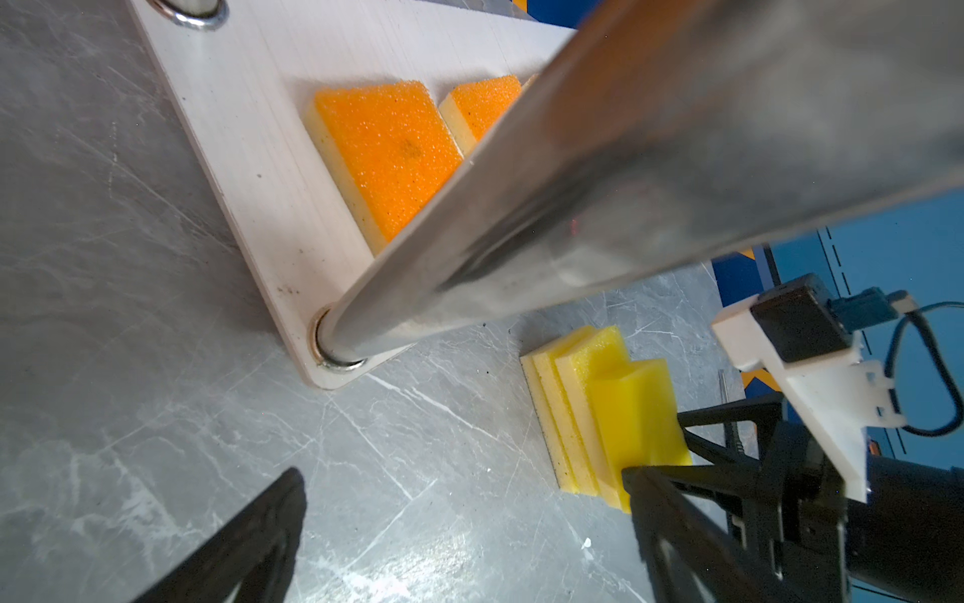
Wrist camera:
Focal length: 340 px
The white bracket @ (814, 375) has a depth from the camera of 6.6 inches.
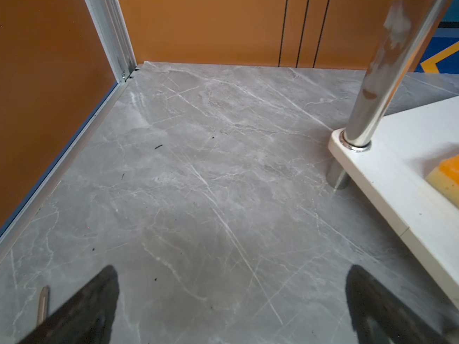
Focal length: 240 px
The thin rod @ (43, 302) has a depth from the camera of 8.1 inches.
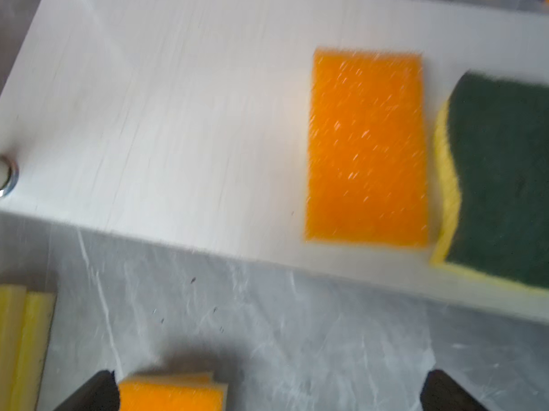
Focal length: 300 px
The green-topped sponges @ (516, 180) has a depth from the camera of 6.5 inches.
